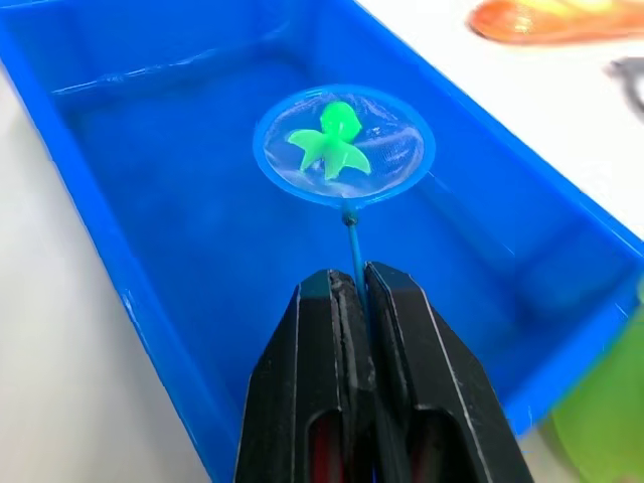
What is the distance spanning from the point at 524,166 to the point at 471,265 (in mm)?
59

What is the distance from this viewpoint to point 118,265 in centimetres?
12.8

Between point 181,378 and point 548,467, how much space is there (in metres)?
0.152

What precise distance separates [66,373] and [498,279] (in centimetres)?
21.5

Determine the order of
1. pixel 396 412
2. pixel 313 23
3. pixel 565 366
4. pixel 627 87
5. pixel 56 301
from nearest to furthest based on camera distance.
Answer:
1. pixel 396 412
2. pixel 565 366
3. pixel 56 301
4. pixel 313 23
5. pixel 627 87

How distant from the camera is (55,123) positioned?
0.163 meters

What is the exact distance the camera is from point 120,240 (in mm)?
134

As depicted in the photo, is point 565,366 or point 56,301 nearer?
point 565,366

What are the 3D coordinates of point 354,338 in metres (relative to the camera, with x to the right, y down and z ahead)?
(0.006, 0.017, 0.067)

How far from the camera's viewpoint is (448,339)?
0.065m

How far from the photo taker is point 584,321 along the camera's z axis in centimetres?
15.2

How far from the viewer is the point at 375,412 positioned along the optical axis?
0.202 ft

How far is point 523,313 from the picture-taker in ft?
0.659

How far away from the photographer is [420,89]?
0.213 meters

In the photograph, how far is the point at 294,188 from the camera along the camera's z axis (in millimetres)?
154

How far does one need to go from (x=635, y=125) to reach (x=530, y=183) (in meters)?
0.249

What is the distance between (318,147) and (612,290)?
5.46 inches

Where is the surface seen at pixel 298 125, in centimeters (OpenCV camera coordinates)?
(-1.1, -5.1, 17.6)

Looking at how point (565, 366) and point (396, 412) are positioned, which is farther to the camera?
point (565, 366)

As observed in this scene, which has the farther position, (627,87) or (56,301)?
(627,87)

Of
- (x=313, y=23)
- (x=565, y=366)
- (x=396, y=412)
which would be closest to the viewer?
(x=396, y=412)

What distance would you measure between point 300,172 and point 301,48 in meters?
0.159

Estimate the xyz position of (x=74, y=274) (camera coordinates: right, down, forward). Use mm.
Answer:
(-124, 18, 194)
